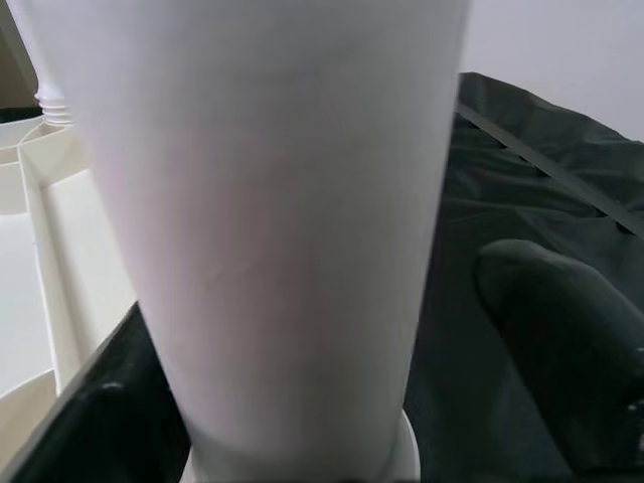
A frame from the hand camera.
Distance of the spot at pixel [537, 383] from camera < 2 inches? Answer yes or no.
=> No.
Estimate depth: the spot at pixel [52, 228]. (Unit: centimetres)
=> 26.8 centimetres.
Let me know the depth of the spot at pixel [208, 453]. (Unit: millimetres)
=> 65 millimetres.
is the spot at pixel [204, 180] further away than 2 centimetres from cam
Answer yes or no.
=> Yes.
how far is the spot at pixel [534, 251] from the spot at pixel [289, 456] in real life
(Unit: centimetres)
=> 6.1 centimetres.
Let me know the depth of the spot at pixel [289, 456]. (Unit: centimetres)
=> 6.0 centimetres.
